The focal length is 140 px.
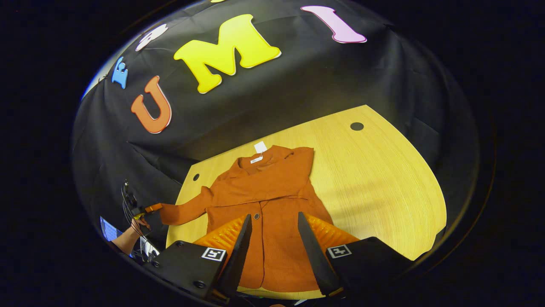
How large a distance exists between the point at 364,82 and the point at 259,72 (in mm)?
459

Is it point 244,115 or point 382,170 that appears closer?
point 382,170

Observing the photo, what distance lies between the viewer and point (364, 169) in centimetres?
33.4

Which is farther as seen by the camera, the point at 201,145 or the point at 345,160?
the point at 201,145

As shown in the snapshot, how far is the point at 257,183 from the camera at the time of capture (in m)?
0.45

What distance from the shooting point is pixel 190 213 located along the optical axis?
1.615 feet

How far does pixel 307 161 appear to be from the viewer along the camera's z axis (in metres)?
0.43

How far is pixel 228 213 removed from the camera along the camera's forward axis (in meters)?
0.42

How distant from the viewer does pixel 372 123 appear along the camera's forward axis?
0.43 m

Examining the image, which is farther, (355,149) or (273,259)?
(355,149)

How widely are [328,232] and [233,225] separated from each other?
0.09m

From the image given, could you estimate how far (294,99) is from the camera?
504mm

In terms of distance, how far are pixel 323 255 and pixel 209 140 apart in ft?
2.32

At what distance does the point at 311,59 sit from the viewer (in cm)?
36.5

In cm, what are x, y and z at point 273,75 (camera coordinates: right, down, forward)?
(0.1, -33.5, 41.6)

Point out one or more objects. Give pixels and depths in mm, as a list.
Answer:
- rust-orange buttoned garment [273,192]: 397 mm
- wooden table [382,183]: 275 mm
- white tag [260,147]: 625 mm

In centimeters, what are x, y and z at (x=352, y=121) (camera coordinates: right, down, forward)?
(33.3, -16.8, 48.5)

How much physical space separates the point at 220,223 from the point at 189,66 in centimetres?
67.9
